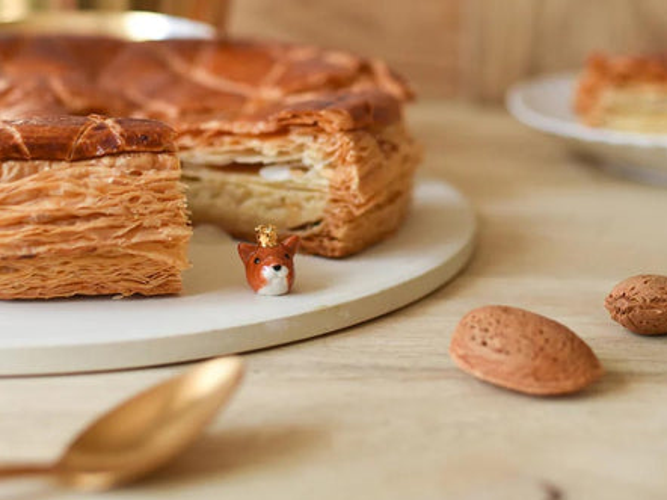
narrower than 0.03 m, the brown almond @ (522, 351)? (yes/no)
yes
The brown almond @ (522, 351) length?
It measures roughly 0.038 m.
What is the real-world size of the porcelain fox figurine at its longest?
I'd say 0.019 m.
